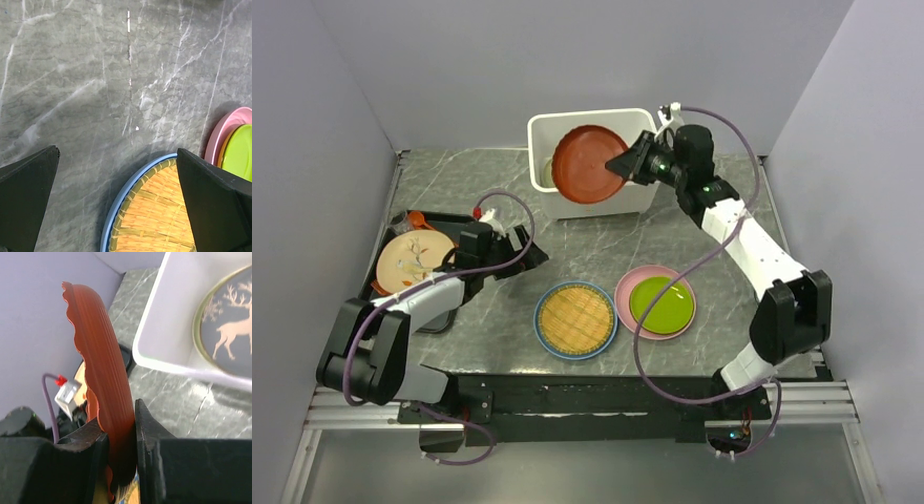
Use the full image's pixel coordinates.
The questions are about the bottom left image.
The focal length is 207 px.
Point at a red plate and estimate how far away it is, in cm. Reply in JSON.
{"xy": [102, 373], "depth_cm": 10.1}
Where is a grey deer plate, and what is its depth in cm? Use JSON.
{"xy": [251, 325], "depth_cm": 35.0}
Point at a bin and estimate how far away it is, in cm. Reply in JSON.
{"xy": [165, 320], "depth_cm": 39.0}
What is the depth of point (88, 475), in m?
0.060
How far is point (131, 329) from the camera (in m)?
0.653
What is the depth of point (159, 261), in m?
0.629
